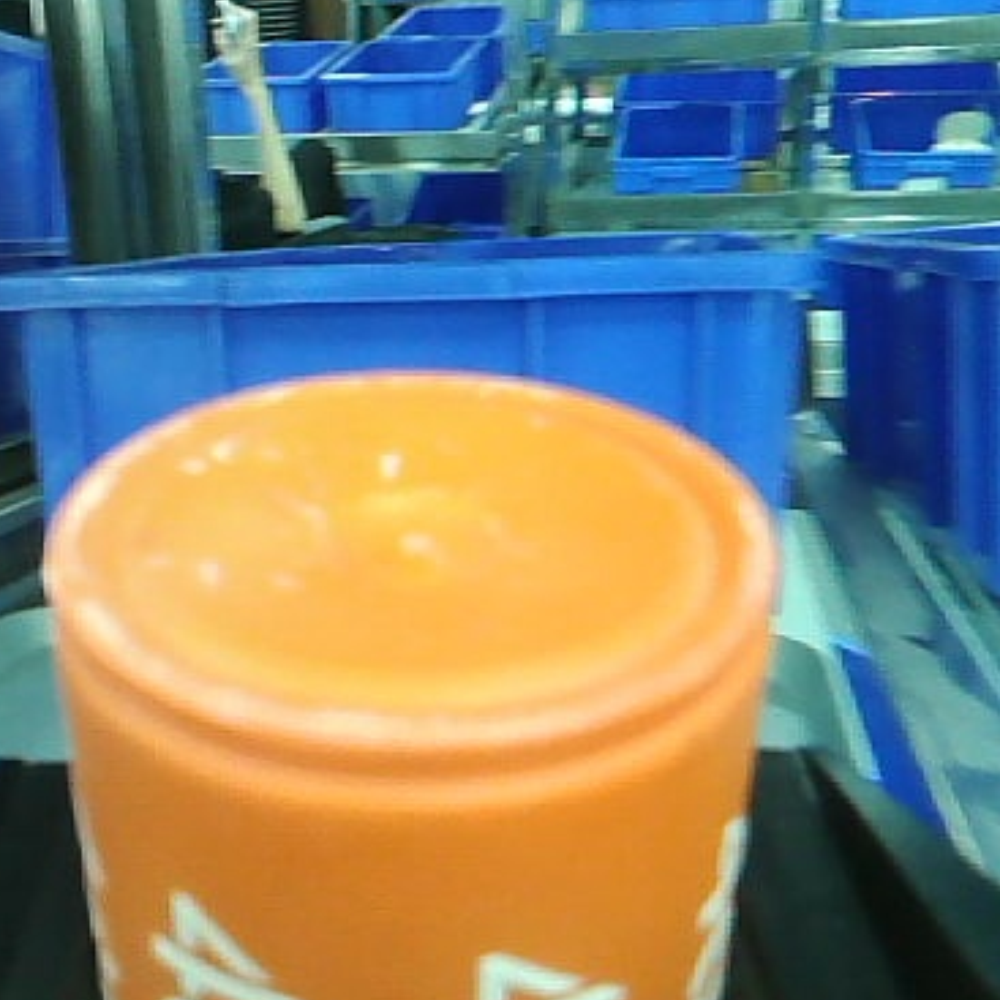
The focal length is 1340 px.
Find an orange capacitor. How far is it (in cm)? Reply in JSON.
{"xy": [412, 641], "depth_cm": 7.4}
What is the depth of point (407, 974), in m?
0.074
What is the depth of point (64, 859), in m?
0.097
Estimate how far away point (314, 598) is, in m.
0.078
